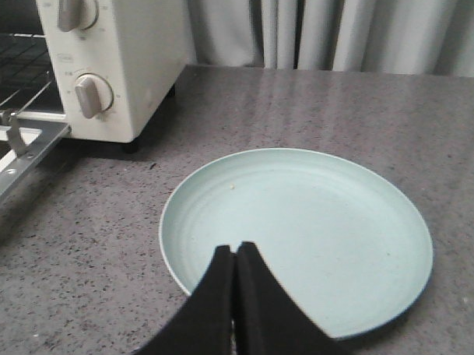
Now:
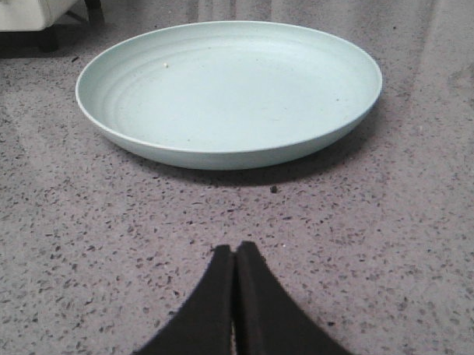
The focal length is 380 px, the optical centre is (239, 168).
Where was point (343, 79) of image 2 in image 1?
[394, 229]
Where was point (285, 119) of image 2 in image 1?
[337, 272]
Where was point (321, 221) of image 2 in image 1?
out of view
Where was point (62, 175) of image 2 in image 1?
[142, 314]
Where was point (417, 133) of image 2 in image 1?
[461, 307]
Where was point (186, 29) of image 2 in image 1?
[252, 153]
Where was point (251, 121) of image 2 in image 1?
[306, 271]
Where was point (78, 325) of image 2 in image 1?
out of view
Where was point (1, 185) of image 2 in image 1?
[93, 319]
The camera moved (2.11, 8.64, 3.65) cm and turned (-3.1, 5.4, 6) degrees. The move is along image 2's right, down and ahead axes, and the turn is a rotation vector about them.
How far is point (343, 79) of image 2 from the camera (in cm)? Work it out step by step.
Match in image 1: (394, 229)
Lens distortion: small
Corrected for the turn = (394, 229) rotated by (3.1, -5.4, -6) degrees = (357, 192)
Parallax in y = 192 - 79 = 113 px
Pixels from centre = 192 - 168 = 24 px
Depth = (focal length * move down - pixels from centre * move ahead) / parallax = (380 * 8.64 - 24 * 3.65) / 113 = (3283.2 - 87.6) / 113 = 3195.6 / 113 = 28.3 cm
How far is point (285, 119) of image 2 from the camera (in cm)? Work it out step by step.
Match in image 1: (337, 272)
Lens distortion: small
Corrected for the turn = (337, 272) rotated by (3.1, -5.4, -6) degrees = (308, 240)
Parallax in y = 240 - 119 = 121 px
Pixels from centre = 240 - 168 = 72 px
Depth = (focal length * move down - pixels from centre * move ahead) / parallax = (380 * 8.64 - 72 * 3.65) / 121 = (3283.2 - 262.8) / 121 = 3020.4 / 121 = 25.0 cm
